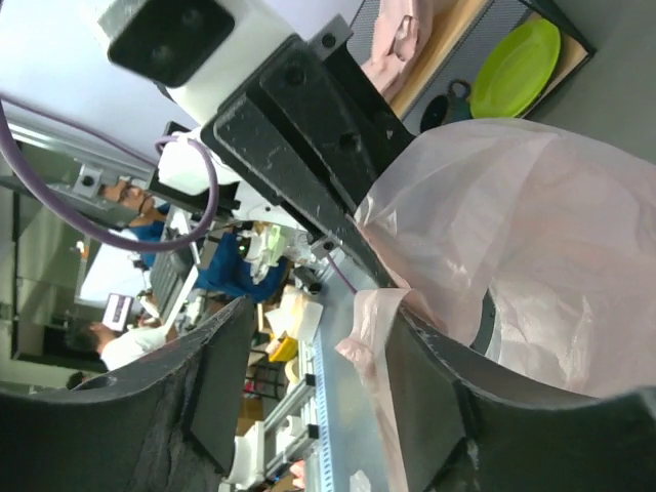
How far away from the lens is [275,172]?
16.4 cm

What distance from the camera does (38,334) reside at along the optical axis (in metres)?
3.869

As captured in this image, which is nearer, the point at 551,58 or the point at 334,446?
the point at 551,58

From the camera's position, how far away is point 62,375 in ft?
13.031

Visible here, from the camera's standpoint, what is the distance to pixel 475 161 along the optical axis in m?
0.147

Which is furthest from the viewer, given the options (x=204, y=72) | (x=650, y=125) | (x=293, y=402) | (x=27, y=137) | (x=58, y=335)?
(x=58, y=335)

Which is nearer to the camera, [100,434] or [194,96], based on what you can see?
[100,434]

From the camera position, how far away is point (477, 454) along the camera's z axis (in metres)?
0.062

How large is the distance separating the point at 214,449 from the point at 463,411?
0.208 ft

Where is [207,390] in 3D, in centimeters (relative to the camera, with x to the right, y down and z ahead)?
(-2.8, 3.2, 9.2)

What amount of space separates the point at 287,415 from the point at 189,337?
974mm

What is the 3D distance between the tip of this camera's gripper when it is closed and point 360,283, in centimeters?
72.9

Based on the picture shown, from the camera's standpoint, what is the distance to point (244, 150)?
163 mm

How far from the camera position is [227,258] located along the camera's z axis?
164.1 cm

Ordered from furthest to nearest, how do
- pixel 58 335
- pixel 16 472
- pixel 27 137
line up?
pixel 58 335
pixel 27 137
pixel 16 472

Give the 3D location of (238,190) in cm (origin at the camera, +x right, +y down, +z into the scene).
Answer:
(-11.8, -7.8, 53.0)

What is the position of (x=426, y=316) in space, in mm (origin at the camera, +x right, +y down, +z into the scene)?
(34, 23, 139)

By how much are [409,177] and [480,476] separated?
0.352 feet

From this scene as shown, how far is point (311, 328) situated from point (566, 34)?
760 millimetres

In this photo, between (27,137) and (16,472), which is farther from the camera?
(27,137)

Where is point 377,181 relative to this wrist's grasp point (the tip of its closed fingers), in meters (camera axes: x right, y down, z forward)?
(0.023, -0.046, 0.008)

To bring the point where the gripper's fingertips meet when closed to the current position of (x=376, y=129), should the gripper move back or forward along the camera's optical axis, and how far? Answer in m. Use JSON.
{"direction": "forward", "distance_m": 0.034}

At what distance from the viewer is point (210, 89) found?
16.7cm

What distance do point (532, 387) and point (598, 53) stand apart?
0.577 meters

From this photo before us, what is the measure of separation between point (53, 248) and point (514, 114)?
4222mm

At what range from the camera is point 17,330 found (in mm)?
3809

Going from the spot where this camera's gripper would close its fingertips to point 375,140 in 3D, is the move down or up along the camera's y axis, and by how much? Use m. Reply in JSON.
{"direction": "up", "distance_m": 0.066}
